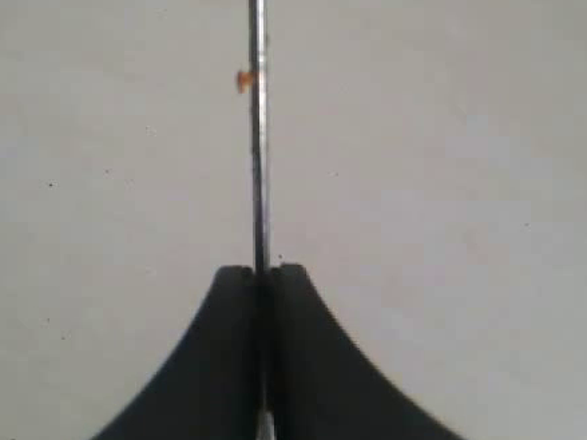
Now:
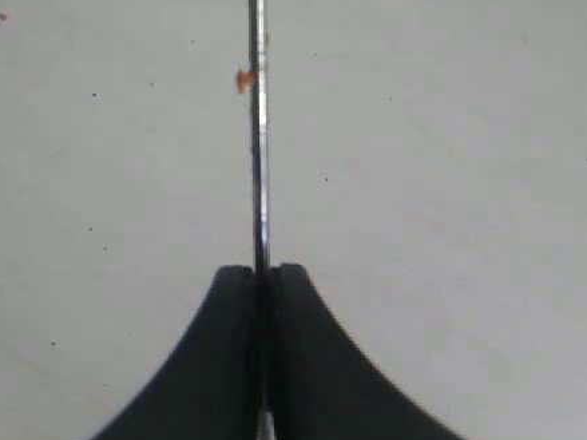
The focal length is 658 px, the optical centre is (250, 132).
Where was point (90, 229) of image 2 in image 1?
[49, 319]
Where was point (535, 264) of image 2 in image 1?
[490, 328]
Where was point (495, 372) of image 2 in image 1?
out of view
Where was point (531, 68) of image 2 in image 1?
[472, 137]
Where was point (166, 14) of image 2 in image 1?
[120, 102]
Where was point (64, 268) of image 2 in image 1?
[23, 360]
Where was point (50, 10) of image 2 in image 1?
[6, 103]
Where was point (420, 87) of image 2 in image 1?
[368, 160]
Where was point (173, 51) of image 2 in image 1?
[128, 137]
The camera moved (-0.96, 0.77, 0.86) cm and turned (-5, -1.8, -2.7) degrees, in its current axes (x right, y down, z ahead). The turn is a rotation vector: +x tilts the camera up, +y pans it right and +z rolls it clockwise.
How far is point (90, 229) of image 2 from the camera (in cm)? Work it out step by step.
In image 1: (49, 319)
Lens distortion: small
Without the rotation = (49, 319) rotated by (5, 1.8, 2.7) degrees = (68, 248)
Parallax in x = 68 − 90 = -22 px
Pixels from centre = 68 − 250 = -182 px
Depth = (focal length × move right − pixels from centre × move ahead) ÷ parallax = (658 × (-0.96) − (-182) × 0.86) ÷ (-22) = (-631.68 − (-156.52)) ÷ (-22) = -475.16 ÷ (-22) = 21.6 cm
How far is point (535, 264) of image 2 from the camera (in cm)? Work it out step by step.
In image 1: (490, 328)
Lens distortion: small
Without the rotation = (490, 328) rotated by (5, 1.8, 2.7) degrees = (500, 280)
Parallax in x = 500 − 535 = -35 px
Pixels from centre = 500 − 250 = 250 px
Depth = (focal length × move right − pixels from centre × move ahead) ÷ parallax = (658 × (-0.96) − 250 × 0.86) ÷ (-35) = (-631.68 − 215) ÷ (-35) = -846.68 ÷ (-35) = 24.2 cm
